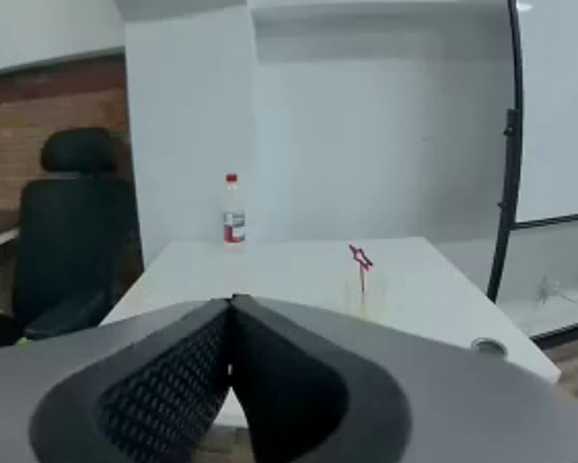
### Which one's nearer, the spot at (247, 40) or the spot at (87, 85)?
The spot at (247, 40).

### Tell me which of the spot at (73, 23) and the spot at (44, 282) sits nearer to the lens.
The spot at (73, 23).

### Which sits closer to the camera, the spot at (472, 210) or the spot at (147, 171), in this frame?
The spot at (147, 171).

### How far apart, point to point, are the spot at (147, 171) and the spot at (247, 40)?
~506 millimetres.

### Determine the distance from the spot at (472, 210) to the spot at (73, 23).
~1603 millimetres.

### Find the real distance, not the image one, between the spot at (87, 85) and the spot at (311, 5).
~913 millimetres.

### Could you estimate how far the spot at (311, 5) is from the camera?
~736 millimetres.

